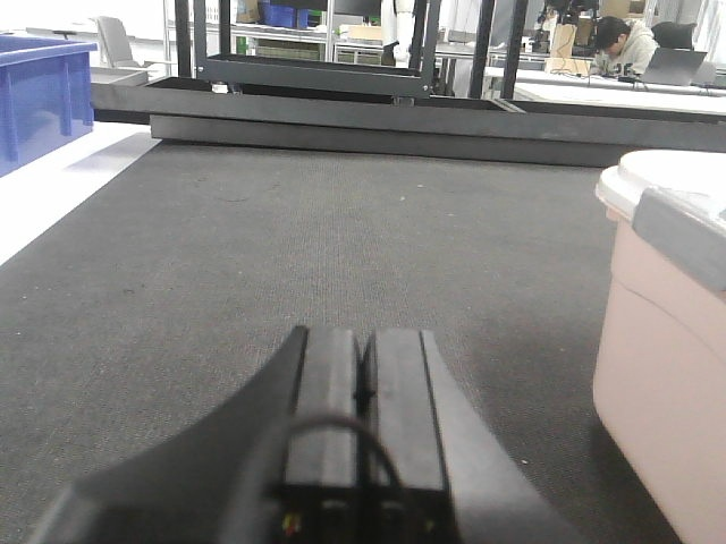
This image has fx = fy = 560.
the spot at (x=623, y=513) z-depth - 28.1 cm
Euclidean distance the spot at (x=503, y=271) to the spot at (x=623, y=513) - 29.3 cm
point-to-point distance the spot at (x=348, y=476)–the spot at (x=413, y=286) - 43.7 cm
